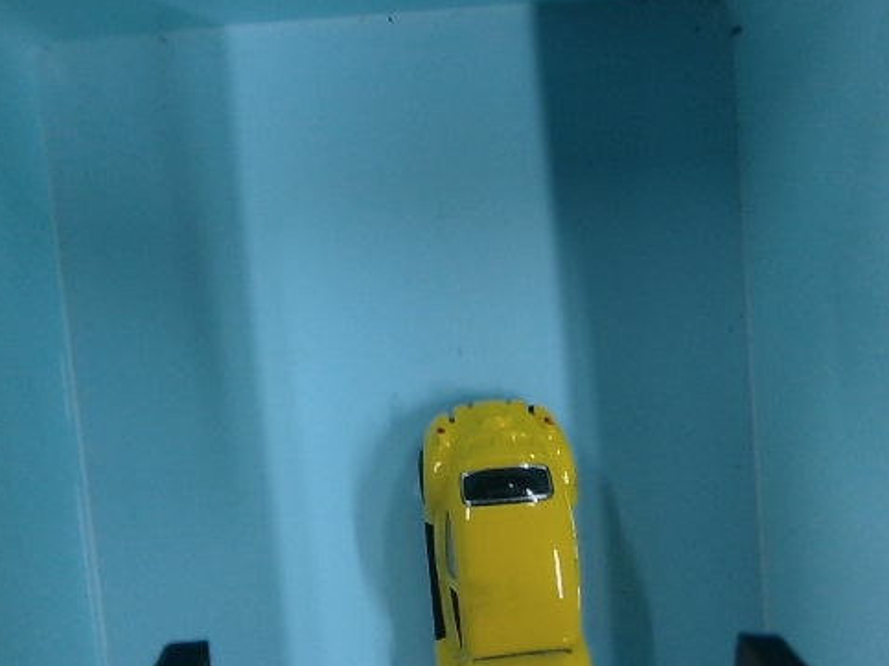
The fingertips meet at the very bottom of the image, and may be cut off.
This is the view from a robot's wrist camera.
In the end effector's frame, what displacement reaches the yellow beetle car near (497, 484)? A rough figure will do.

right by 13 mm, up by 14 mm, forward by 78 mm

